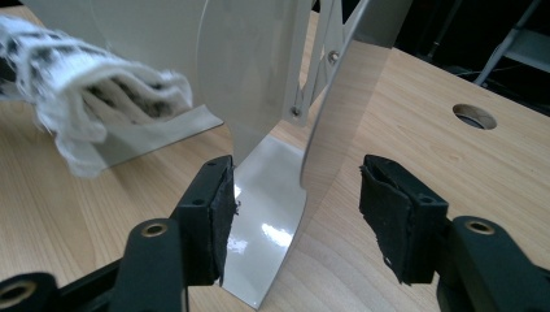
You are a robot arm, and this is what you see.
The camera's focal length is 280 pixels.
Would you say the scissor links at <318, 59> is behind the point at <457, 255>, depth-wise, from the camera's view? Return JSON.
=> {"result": true}
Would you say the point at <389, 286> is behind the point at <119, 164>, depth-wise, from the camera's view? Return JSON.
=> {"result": false}
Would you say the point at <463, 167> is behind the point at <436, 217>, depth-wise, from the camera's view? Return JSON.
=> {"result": true}
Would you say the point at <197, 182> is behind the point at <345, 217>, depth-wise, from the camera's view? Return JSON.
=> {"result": false}
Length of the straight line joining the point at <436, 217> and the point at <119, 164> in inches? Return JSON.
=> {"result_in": 9.0}
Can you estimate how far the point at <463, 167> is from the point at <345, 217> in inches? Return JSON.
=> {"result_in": 5.6}
